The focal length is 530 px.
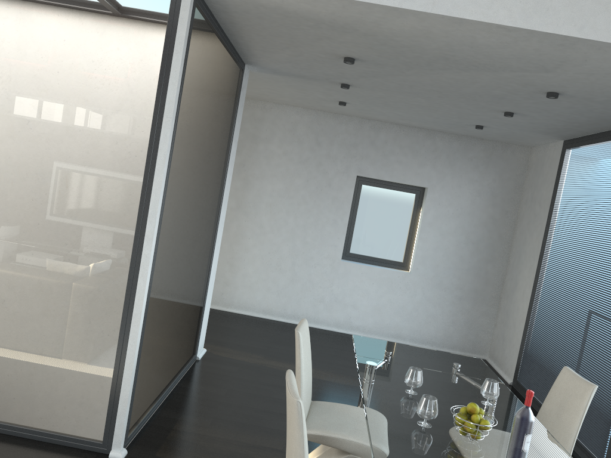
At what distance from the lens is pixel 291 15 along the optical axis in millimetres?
3114

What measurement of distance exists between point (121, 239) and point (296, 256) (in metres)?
3.86

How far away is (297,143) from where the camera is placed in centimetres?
662

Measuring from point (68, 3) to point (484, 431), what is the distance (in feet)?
10.0

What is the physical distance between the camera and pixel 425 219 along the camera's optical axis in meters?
6.62

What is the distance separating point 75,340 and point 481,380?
2439mm

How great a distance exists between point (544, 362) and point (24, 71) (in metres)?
4.97

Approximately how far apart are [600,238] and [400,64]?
2.36 metres

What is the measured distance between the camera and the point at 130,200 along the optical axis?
297 cm

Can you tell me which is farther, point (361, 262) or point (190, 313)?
point (361, 262)

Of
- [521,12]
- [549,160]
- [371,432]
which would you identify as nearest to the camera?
[371,432]

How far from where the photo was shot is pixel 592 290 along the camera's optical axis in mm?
4498

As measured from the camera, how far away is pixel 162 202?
9.91 ft

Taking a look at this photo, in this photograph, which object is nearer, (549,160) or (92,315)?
(92,315)

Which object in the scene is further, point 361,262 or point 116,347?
point 361,262

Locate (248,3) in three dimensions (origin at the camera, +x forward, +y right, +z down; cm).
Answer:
(304, -33, -129)

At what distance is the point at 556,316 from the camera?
5.08m

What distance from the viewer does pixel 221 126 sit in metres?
4.19

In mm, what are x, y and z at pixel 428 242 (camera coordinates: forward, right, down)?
(6636, 1545, 168)

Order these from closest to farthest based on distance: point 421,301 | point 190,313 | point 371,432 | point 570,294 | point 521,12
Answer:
point 371,432
point 521,12
point 190,313
point 570,294
point 421,301

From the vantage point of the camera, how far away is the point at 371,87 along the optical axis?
4.68m

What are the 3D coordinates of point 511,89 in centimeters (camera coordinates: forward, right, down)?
(391, 152, -103)

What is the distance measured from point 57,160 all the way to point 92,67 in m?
0.55
